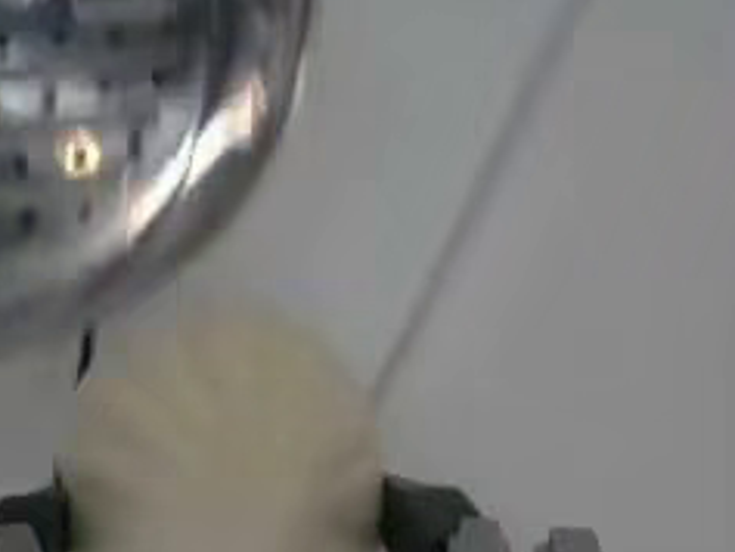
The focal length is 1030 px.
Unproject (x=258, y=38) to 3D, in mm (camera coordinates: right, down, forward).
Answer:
(-42, -90, 388)

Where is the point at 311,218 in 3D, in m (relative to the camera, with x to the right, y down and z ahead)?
(-0.037, -0.035, 0.634)

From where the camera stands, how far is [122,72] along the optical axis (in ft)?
1.314

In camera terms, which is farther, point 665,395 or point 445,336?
point 665,395

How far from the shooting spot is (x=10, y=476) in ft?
1.665

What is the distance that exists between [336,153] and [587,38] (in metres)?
0.215

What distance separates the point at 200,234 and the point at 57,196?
77 millimetres

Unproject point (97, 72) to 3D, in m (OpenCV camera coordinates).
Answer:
(-0.108, -0.081, 0.397)

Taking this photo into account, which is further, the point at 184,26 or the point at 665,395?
the point at 665,395

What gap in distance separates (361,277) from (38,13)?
308mm

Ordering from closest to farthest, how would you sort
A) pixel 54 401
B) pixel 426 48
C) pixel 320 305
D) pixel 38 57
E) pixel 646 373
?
pixel 38 57 → pixel 54 401 → pixel 320 305 → pixel 426 48 → pixel 646 373

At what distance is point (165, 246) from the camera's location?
34.3 cm

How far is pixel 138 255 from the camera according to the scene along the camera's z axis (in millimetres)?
340

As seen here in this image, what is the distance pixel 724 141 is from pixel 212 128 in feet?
1.345

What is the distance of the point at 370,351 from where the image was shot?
64.9cm

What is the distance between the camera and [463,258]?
0.692 metres

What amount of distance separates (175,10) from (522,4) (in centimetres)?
40.3

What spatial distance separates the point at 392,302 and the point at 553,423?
0.496ft

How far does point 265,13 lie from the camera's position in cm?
38.9

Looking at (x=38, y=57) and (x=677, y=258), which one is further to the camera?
(x=677, y=258)

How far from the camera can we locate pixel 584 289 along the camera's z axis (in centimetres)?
75.0

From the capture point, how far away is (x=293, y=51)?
376mm

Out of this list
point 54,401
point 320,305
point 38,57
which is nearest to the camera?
point 38,57
